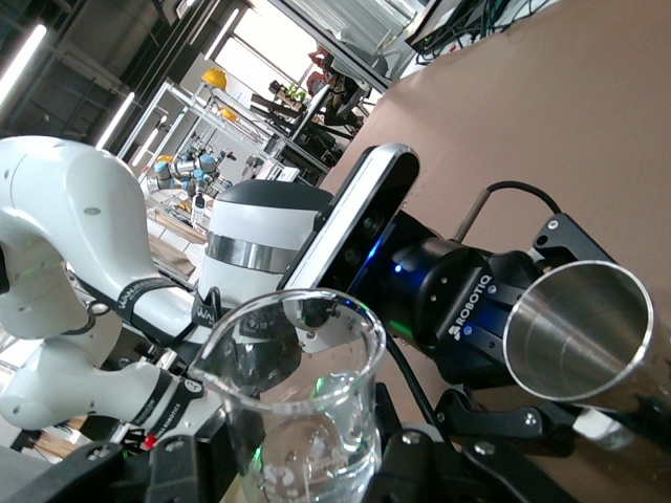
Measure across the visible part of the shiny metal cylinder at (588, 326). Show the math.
Actual size: about 5.2 cm
Opposite edges: (585, 405), (592, 261)
Apparent size = sqrt((592 - 585)^2 + (405 - 261)^2) = 144 px
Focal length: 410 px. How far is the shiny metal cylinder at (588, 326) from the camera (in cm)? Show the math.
Depth = focal length * actual size / apparent size = 410 * 5.2 / 144 = 14.8 cm
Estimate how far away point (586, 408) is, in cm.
15.1
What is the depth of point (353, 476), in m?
0.13
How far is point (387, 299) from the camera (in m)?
0.23
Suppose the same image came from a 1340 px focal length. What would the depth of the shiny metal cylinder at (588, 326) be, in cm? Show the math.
Depth = focal length * actual size / apparent size = 1340 * 5.2 / 144 = 48.4 cm
